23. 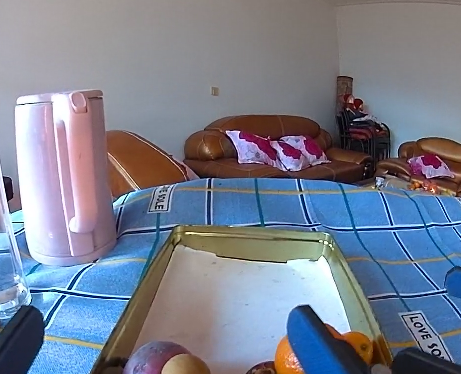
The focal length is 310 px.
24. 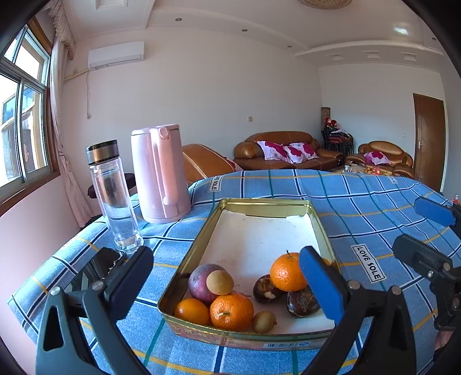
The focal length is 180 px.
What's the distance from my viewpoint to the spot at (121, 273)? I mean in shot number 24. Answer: Around 0.07 meters.
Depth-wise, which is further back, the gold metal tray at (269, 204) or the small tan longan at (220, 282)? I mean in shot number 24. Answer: The gold metal tray sits farther back.
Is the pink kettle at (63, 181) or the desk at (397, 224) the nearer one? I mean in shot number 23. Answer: Looks like the pink kettle.
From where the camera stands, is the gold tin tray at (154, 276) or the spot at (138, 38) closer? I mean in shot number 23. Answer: The gold tin tray at (154, 276), it seems.
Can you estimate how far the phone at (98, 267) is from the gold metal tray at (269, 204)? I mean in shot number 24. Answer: It's about 0.37 meters.
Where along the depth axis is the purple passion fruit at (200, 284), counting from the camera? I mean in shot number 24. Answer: About 0.18 meters from the camera.
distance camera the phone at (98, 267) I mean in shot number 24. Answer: About 0.25 meters from the camera.
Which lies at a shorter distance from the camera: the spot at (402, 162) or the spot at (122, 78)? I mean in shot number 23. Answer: Going with the spot at (122, 78).
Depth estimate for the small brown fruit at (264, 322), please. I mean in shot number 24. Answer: I'd estimate 0.14 meters.
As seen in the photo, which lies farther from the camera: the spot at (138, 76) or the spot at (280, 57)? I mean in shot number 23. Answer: the spot at (280, 57)
